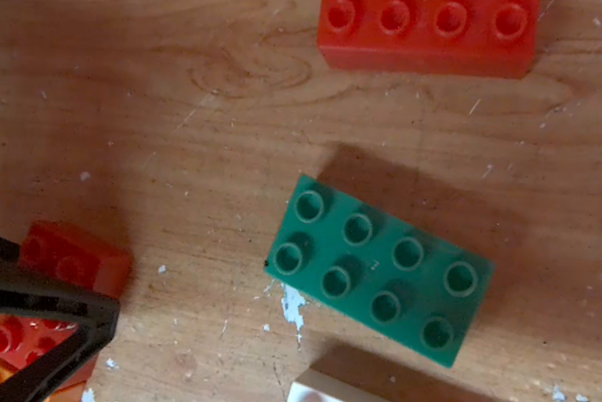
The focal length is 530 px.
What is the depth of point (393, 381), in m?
0.176
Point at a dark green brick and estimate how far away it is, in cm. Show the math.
Position in the image: (353, 256)
Edge pixels: (281, 226), (474, 316)
Span in pixels = √((474 − 281)² + (316 − 226)²) = 213 px
True span ≈ 6.3 cm
Distance = focal length × true span ÷ span in pixels = 530 × 6.3 ÷ 213 = 15.7 cm
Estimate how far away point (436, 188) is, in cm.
17.3
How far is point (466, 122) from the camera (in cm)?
17.1
